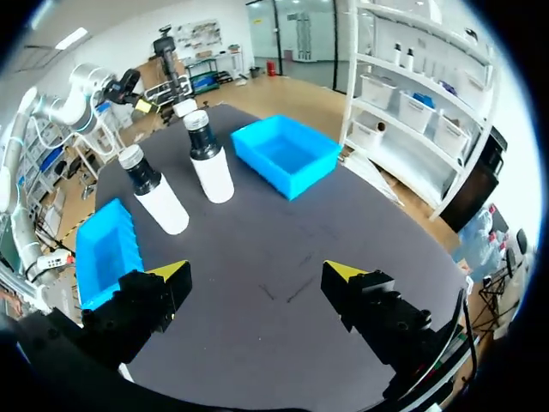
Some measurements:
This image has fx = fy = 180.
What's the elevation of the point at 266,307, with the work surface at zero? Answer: Its height is 0 millimetres.
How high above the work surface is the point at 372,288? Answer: It's 227 millimetres up.
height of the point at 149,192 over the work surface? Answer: Its height is 132 millimetres.
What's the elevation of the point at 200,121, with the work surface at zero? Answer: It's 189 millimetres up.
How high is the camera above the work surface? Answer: It's 306 millimetres up.
